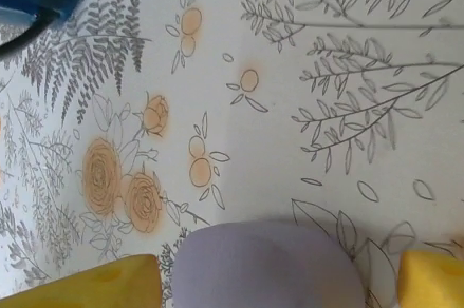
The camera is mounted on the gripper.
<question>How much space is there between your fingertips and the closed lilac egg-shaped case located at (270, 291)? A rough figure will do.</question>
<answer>~1 centimeter</answer>
